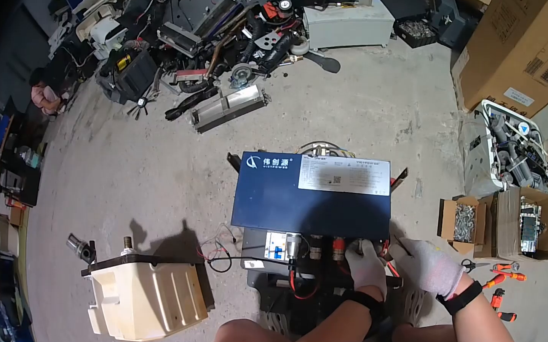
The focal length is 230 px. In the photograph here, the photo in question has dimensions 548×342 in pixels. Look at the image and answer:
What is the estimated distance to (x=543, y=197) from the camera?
0.399m

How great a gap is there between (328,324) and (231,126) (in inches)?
34.89

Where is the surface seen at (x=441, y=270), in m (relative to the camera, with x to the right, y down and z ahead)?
(0.240, 0.145, 0.253)

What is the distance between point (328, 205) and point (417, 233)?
49.2 cm

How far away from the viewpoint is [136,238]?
972mm

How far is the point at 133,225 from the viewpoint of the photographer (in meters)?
0.993

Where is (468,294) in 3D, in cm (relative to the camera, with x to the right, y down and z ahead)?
(26.8, 17.4, 20.9)

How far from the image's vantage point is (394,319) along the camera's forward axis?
0.585m

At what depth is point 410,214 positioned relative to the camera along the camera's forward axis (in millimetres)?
752

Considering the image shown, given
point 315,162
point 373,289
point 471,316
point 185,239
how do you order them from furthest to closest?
point 185,239, point 315,162, point 373,289, point 471,316

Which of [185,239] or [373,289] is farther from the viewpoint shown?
[185,239]

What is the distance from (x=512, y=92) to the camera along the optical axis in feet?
1.653

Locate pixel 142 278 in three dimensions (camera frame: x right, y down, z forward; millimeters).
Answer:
(-361, 262, 495)

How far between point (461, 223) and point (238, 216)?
2.630 ft

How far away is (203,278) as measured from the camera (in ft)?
2.720

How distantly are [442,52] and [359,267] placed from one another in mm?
1274

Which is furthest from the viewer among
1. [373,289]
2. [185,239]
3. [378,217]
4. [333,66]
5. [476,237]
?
[333,66]

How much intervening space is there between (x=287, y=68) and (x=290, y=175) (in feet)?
2.538

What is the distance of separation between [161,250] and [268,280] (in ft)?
1.781

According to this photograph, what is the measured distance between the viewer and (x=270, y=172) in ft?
1.739

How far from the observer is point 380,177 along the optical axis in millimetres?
473

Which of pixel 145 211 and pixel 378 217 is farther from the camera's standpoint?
pixel 145 211

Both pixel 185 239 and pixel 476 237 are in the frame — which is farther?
pixel 185 239
